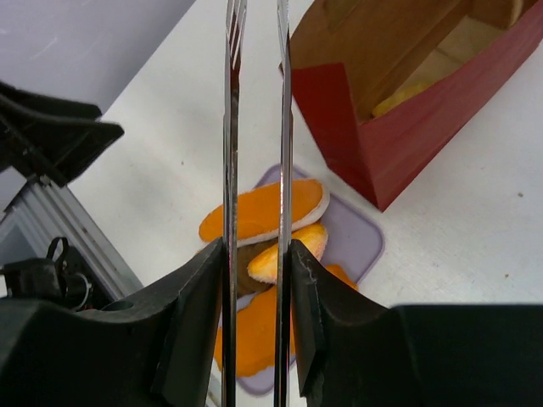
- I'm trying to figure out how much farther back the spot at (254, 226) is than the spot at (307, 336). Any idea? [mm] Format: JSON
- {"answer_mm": 390}
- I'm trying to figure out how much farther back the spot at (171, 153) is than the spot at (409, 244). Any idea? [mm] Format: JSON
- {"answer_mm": 175}
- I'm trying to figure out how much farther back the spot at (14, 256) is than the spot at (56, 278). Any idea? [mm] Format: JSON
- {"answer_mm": 188}
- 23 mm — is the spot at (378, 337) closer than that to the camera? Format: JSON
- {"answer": false}
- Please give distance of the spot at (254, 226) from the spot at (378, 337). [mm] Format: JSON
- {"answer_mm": 432}
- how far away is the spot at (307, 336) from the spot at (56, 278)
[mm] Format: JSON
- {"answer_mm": 587}
